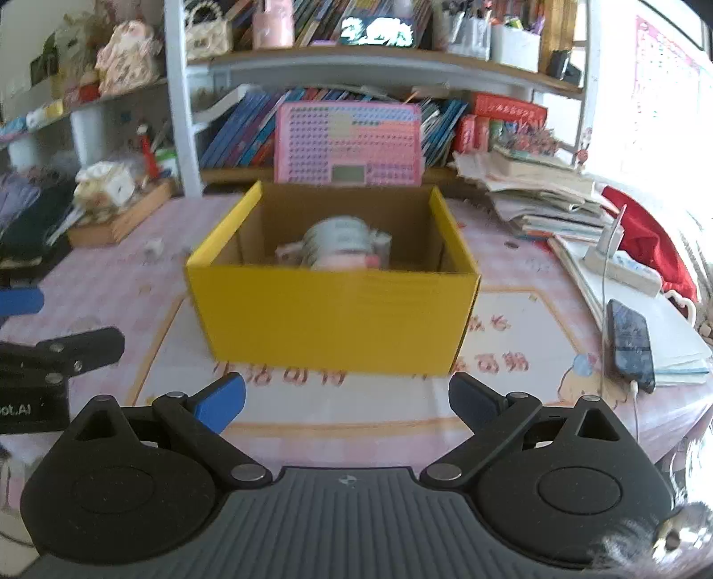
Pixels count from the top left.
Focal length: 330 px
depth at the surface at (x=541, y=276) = 465 mm
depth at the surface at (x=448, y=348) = 291 mm
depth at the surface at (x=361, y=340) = 289 mm
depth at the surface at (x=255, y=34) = 514 mm
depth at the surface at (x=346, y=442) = 260 mm
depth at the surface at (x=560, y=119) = 769 mm
